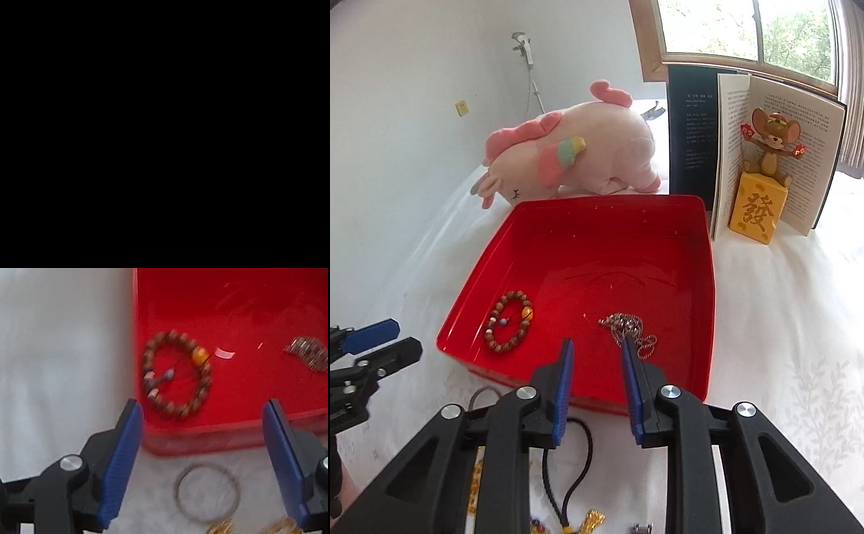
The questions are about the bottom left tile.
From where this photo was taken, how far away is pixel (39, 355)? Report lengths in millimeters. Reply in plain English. Looking through the camera, pixel (39, 355) is about 278mm away.
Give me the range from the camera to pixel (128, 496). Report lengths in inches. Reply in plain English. The distance from the camera to pixel (128, 496) is 9.1in.
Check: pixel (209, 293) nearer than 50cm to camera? Yes
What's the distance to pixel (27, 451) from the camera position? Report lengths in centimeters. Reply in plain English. Pixel (27, 451) is at a depth of 24.2cm.
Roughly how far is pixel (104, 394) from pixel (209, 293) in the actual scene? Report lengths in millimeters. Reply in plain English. A string stretched from pixel (104, 394) to pixel (209, 293) would measure 157mm.
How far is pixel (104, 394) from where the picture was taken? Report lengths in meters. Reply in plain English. The depth of pixel (104, 394) is 0.263m.
